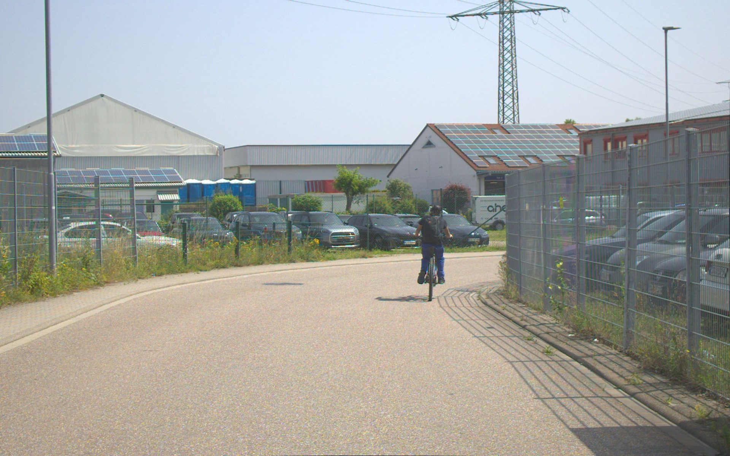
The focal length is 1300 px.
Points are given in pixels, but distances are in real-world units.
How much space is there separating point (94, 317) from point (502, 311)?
5.97 m

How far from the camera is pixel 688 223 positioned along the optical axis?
10975mm

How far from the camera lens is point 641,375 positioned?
11554 millimetres

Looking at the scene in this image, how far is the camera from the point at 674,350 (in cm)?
1154

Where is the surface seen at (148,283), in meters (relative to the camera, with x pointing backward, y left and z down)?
(-24.58, 4.05, 1.13)

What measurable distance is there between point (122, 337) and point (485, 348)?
416 cm

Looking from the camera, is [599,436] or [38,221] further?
[38,221]

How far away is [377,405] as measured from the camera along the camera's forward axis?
1000cm

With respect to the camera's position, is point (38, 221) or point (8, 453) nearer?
point (8, 453)

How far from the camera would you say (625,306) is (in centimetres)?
1355

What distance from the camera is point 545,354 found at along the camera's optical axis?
1356cm

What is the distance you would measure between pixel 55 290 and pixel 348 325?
6.52m

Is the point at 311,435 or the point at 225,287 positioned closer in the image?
the point at 311,435

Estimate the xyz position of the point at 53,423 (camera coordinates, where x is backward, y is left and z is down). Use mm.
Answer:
(-8993, 2132, 1376)

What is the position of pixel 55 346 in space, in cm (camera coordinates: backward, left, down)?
(-1383, 326, 130)

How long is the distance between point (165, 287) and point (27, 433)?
15.6 m

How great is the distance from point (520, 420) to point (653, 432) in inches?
37.4

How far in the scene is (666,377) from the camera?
11334mm

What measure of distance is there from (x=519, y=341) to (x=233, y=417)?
20.9 ft

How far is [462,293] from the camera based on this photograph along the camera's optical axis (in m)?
23.3

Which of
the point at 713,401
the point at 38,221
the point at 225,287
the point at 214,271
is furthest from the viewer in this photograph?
the point at 214,271

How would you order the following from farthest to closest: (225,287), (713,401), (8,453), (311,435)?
(225,287) > (713,401) > (311,435) > (8,453)

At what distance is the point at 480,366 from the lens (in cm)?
1246
